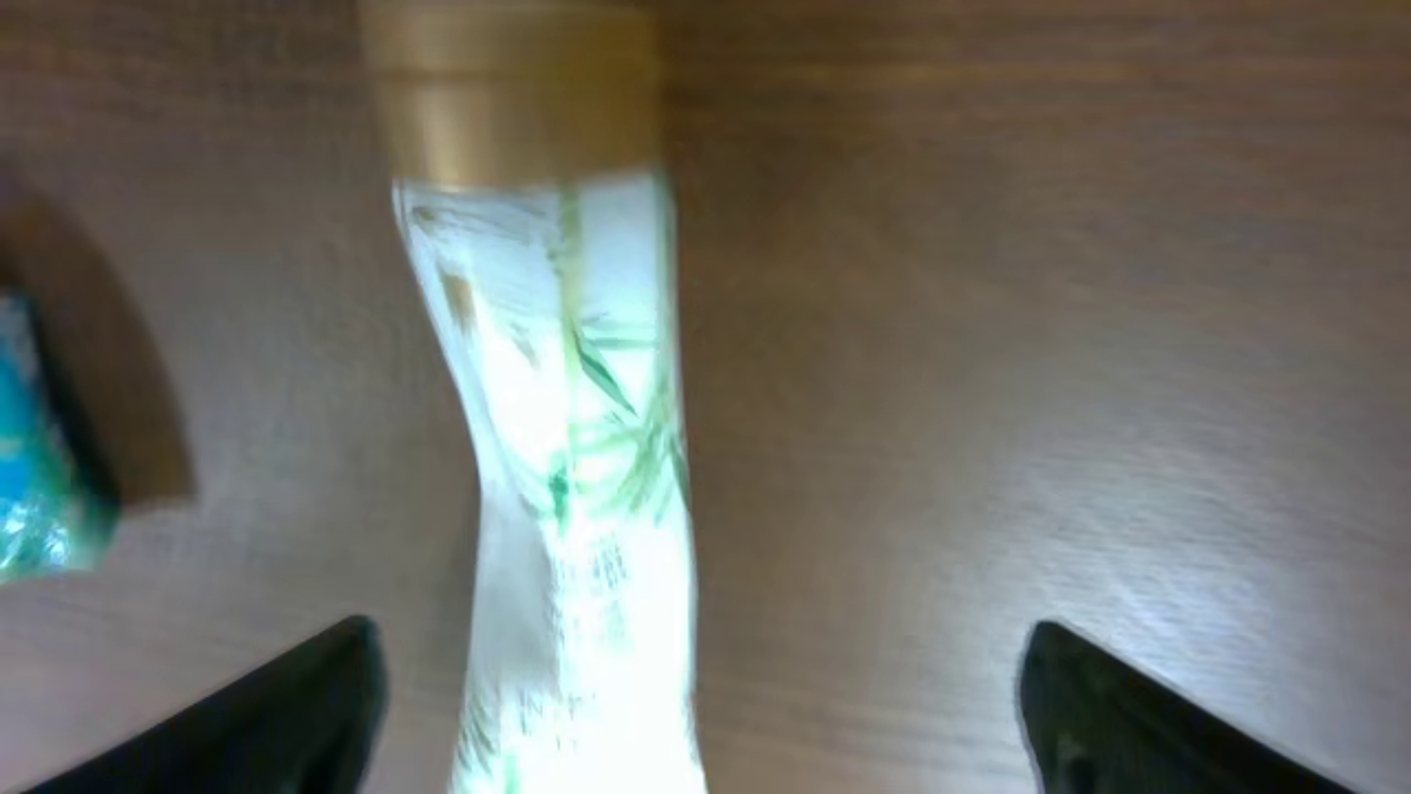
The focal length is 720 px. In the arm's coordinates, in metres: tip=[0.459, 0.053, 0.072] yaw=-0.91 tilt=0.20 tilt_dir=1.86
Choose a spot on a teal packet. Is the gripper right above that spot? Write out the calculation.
Teal packet: at (56, 495)
Going straight down, the gripper lands at: (763, 423)
Error right in the image ~ -0.191 m
Error up in the image ~ -0.029 m
Image right, in the arm's axes = (cos(yaw), sin(yaw)) = (cos(-0.91), sin(-0.91)) = (0.614, -0.790)
Image up, in the arm's axes = (-sin(yaw), cos(yaw)) = (0.790, 0.614)
Move = error right * image right + error up * image up = -0.191 * (0.614, -0.790) + (-0.029) * (0.790, 0.614) = (-0.140, 0.133) m
New position = tip + move = (0.459, 0.053) + (-0.140, 0.133) = (0.319, 0.186) m
Length of the move = sqrt((-0.140)**2 + 0.133**2) = 0.193 m
Lined up (within 0.02 m)? 0.193 >= 0.02, so no
